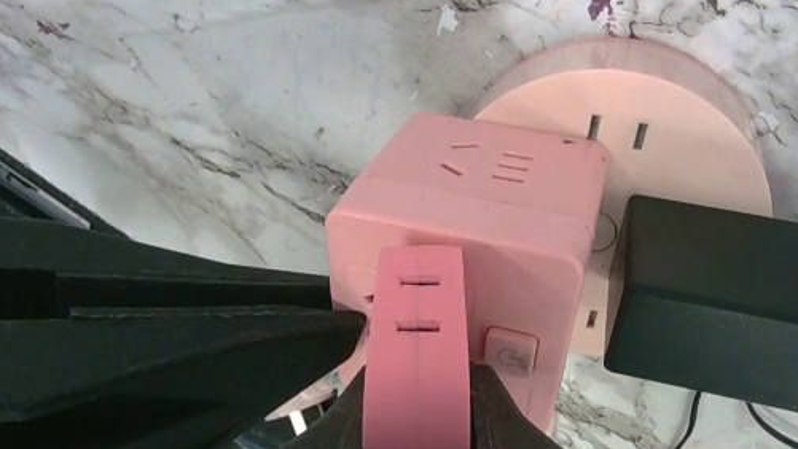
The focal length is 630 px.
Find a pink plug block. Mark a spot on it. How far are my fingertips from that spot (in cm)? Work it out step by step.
Where the fingertips would meet: pixel (437, 376), depth ≈ 14.9 cm
Pink plug block: pixel (416, 413), depth ≈ 10.5 cm
Forward = object depth − fingertip depth = 10.5 − 14.9 = -4.4 cm
Right of the fingertips ≈ -0.2 cm
Down from the fingertips ≈ 0.0 cm
Total distance = √(forward² + right² + down²) = √((-4.4)² + (-0.2)² + 0.0²) = 4.4 cm
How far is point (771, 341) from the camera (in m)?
0.14
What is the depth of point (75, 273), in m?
0.13
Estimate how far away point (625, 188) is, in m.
0.18
